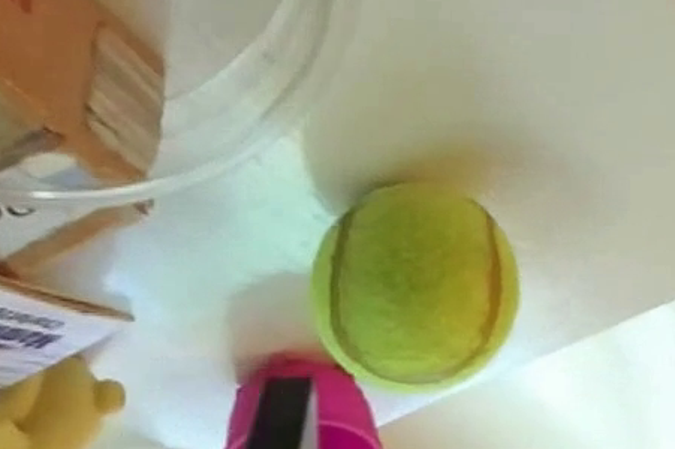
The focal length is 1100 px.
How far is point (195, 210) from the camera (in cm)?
34.4
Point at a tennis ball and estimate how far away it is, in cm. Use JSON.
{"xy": [412, 274], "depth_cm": 30.6}
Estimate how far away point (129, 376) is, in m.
0.411
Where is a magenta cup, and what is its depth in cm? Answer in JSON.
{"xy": [346, 421], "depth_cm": 39.0}
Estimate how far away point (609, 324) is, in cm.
41.0
